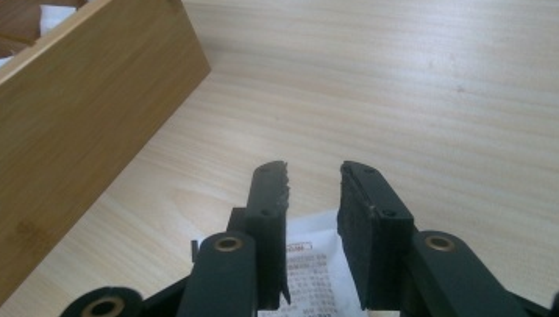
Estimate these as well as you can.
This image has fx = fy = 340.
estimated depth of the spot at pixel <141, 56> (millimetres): 189
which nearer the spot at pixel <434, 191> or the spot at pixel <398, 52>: spot at pixel <434, 191>
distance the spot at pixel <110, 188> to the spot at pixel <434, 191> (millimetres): 170
